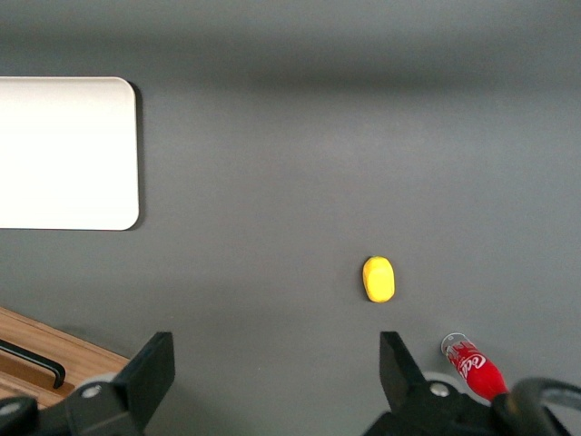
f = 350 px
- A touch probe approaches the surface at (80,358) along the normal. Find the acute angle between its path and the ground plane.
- 1 degree
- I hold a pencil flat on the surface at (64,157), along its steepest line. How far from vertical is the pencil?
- 90 degrees
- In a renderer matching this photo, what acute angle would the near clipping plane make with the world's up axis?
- 84 degrees
